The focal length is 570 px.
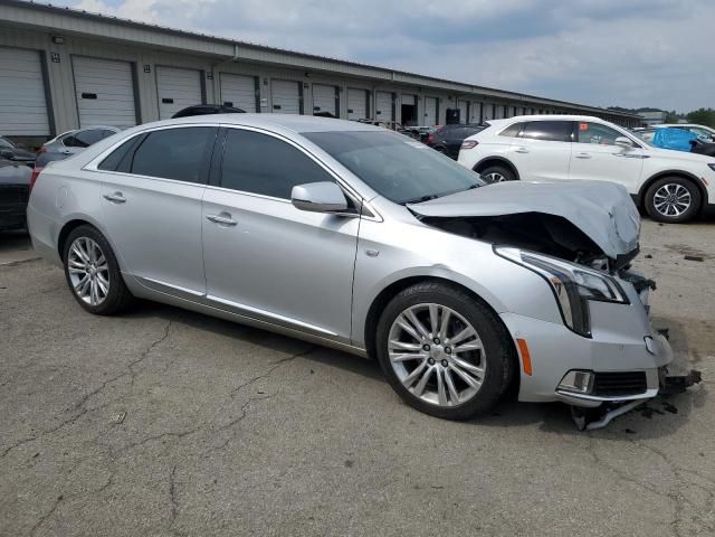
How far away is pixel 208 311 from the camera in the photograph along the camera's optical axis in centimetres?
401

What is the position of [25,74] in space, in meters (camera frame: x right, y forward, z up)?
(-10.11, 17.39, 5.89)

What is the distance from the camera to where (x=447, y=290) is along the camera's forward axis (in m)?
2.97

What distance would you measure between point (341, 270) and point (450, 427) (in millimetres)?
1049

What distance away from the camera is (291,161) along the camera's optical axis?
3.62m

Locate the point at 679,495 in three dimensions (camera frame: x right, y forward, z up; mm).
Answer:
(1397, 2479, -981)

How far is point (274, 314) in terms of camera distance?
3.61 metres

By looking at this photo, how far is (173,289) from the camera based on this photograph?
4.09m

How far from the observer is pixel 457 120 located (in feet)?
147

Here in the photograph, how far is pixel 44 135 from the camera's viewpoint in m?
18.0

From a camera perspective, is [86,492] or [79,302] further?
[79,302]

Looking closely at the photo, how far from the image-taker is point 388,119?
35.5 m

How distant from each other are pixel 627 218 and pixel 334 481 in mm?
2530

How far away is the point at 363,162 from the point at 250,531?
223 centimetres

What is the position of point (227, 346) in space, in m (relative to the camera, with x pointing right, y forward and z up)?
(-0.93, 4.08, -0.55)

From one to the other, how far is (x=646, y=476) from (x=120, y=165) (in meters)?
4.03

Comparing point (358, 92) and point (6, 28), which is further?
point (358, 92)

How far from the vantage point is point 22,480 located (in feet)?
8.42

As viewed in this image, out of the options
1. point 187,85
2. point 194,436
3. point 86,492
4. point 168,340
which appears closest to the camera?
point 86,492

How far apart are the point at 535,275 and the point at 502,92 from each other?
50984mm

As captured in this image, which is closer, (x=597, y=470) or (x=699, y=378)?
(x=597, y=470)

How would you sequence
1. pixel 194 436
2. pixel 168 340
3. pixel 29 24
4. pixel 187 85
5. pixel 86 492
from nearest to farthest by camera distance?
pixel 86 492
pixel 194 436
pixel 168 340
pixel 29 24
pixel 187 85

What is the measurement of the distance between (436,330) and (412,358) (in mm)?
228
